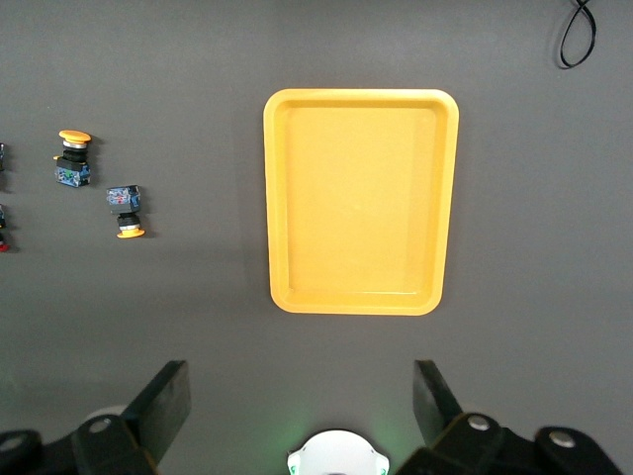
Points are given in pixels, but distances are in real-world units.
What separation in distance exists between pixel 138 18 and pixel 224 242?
1.113ft

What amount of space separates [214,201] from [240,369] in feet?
0.997

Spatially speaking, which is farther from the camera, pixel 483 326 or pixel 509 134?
pixel 483 326

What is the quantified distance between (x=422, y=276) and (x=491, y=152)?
210 millimetres

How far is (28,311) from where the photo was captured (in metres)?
0.671

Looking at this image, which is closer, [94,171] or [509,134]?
[509,134]

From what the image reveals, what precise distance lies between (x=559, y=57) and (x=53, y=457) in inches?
25.32

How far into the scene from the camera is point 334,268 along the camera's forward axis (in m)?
0.613

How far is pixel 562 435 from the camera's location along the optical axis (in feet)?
0.312

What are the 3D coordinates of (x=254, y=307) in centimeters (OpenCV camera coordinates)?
(-10.8, 11.5, 64.3)

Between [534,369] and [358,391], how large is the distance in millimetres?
302

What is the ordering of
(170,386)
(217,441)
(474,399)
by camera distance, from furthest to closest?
(217,441) > (474,399) > (170,386)

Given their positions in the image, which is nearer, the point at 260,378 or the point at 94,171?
the point at 94,171

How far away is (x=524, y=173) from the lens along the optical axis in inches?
21.87

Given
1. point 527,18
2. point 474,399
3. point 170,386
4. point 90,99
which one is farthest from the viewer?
point 474,399

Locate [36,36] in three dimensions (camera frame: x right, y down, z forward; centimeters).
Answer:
(-40.4, -28.9, 54.2)

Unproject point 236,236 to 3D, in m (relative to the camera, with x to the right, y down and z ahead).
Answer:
(-0.131, -0.005, 0.609)

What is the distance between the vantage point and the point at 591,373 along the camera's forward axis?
0.642 meters

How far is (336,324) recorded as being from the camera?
0.643 m

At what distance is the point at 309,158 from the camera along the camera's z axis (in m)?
0.564

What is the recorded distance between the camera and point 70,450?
100 millimetres

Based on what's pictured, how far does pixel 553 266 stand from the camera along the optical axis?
593 mm

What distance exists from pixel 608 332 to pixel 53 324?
3.107 ft
